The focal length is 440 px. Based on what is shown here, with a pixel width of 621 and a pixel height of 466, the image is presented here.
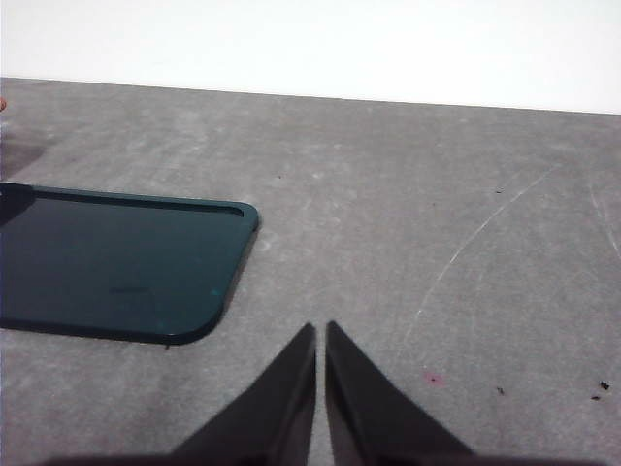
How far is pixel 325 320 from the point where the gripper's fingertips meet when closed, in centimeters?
16.7

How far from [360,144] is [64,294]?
1.192 feet

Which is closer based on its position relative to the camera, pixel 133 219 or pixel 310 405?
pixel 310 405

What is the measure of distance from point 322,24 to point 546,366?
1.794ft

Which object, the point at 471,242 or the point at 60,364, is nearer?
the point at 60,364

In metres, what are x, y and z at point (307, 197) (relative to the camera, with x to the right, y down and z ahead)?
(-0.011, -0.033, 0.425)

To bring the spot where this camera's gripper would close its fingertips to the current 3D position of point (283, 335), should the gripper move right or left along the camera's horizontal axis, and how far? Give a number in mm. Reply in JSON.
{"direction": "left", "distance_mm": 23}

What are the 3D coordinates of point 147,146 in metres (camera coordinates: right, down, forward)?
(-0.199, -0.100, 0.514)

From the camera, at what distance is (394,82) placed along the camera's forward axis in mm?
668

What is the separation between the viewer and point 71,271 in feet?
1.040

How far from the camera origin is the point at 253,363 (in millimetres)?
257

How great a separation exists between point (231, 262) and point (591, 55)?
1.990 ft

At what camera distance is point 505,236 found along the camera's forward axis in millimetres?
376

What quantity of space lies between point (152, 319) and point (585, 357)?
0.879 ft

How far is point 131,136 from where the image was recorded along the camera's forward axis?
1.755 feet

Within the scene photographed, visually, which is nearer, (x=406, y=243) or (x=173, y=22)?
(x=406, y=243)

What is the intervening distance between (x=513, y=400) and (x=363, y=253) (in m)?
0.150

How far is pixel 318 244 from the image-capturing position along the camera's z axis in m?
0.359

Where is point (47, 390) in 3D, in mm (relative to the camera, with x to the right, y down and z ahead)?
(-146, 86, 237)

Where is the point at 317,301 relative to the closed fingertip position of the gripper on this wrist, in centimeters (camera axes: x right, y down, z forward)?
(-0.1, 1.9, 17.9)

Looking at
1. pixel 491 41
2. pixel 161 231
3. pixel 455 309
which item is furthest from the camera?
pixel 491 41

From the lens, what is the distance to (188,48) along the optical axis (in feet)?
2.194

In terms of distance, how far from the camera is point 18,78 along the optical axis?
2.374ft

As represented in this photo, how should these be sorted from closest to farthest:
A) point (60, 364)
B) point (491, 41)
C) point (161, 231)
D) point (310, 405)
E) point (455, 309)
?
point (310, 405), point (60, 364), point (455, 309), point (161, 231), point (491, 41)

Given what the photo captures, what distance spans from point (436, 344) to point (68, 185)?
37.1cm

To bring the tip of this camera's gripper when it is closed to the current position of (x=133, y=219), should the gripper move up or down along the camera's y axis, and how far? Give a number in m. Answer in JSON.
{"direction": "up", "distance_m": 0.040}

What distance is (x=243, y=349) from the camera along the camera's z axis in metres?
0.266
